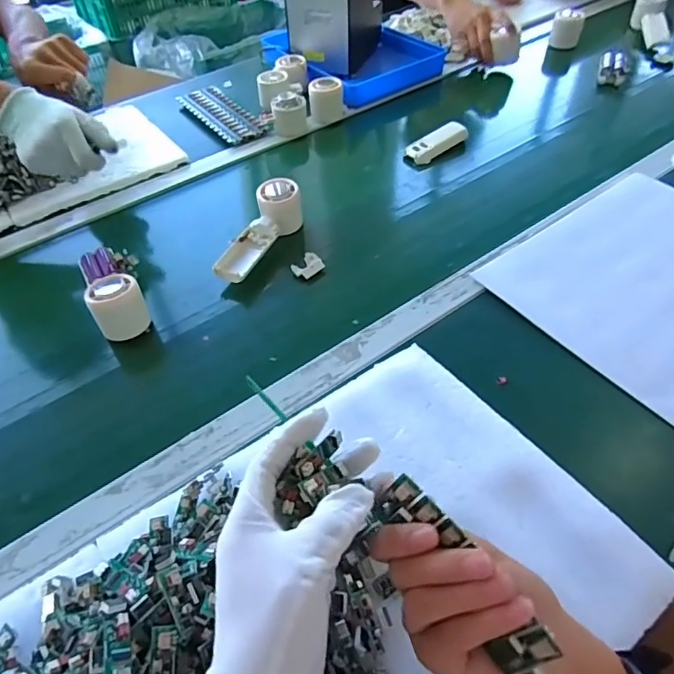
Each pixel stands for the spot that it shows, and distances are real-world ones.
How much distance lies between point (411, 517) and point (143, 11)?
263.7cm

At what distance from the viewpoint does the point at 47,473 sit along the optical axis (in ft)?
1.518

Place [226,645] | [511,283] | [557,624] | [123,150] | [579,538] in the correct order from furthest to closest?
[123,150] → [511,283] → [579,538] → [557,624] → [226,645]

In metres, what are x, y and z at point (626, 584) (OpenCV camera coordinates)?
(0.203, 0.175, 0.365)

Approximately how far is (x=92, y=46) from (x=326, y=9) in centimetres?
182.8

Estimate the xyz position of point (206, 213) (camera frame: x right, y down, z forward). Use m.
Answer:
(-0.240, -0.227, 0.924)

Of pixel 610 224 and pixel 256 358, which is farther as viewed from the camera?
pixel 610 224

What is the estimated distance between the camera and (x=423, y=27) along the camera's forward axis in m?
1.102

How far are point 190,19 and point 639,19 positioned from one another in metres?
1.965

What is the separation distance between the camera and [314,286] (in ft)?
2.020

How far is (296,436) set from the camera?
0.959ft

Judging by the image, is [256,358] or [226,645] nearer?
[226,645]

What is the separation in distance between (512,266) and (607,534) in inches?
12.74

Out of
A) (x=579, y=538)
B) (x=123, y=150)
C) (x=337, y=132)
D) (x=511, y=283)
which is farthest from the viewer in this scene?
(x=337, y=132)

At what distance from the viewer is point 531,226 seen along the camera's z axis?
27.22 inches

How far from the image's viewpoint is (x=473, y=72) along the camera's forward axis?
104.0 cm

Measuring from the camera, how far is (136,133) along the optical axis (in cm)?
85.5

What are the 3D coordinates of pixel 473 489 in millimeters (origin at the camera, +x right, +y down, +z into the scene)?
(108, 122, 407)

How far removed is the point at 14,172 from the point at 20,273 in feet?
1.870

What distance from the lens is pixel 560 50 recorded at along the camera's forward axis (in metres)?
1.080

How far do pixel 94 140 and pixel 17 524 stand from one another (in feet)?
1.491

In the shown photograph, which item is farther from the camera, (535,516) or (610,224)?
(610,224)

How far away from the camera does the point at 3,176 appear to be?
70.7 cm
